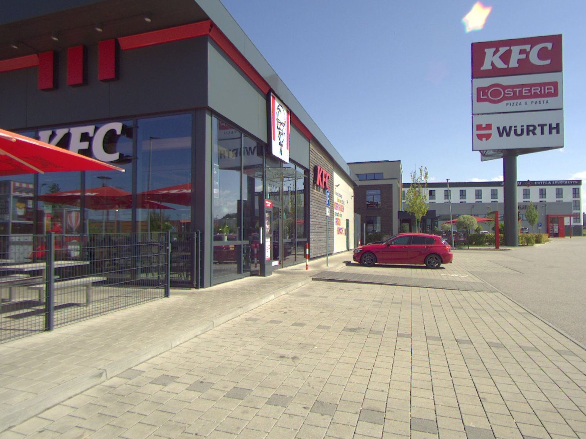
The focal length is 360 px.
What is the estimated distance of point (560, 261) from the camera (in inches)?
707

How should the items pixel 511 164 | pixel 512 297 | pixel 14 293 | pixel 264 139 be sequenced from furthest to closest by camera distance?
pixel 511 164, pixel 264 139, pixel 512 297, pixel 14 293

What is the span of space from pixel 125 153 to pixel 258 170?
15.5 ft

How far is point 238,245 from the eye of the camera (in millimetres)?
10271

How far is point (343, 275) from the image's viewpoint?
1067 centimetres

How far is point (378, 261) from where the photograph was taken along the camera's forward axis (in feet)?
55.0

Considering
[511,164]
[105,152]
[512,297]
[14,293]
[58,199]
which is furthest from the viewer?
[511,164]

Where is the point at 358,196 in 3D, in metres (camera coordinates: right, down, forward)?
(7.39, -2.53, 41.00)

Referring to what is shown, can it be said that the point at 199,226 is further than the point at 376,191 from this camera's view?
No

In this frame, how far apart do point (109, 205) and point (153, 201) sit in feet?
7.40

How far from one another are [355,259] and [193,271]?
1076cm

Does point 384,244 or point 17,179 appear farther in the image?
point 17,179

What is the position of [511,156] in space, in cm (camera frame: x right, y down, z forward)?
(2205, -606, 3622)

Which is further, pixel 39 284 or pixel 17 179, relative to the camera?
pixel 17 179

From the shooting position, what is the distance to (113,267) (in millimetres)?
12957

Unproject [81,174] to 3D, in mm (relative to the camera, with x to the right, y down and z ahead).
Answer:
(-5544, -1123, 9615)

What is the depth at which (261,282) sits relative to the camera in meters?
8.92

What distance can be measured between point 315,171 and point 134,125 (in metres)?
9.78

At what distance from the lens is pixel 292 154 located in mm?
14756

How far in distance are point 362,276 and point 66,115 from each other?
9145 millimetres

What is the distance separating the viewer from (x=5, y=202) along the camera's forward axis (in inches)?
660

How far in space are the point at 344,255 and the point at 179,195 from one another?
8.85m

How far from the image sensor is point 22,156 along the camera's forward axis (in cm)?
687
